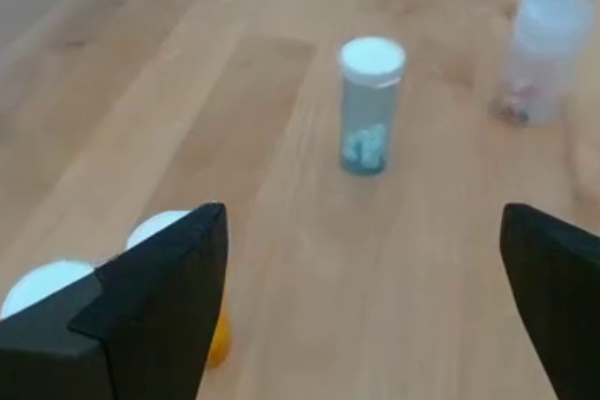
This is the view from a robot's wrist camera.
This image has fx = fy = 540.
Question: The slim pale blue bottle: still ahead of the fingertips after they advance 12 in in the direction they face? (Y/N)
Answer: N

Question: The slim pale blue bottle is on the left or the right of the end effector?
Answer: Right

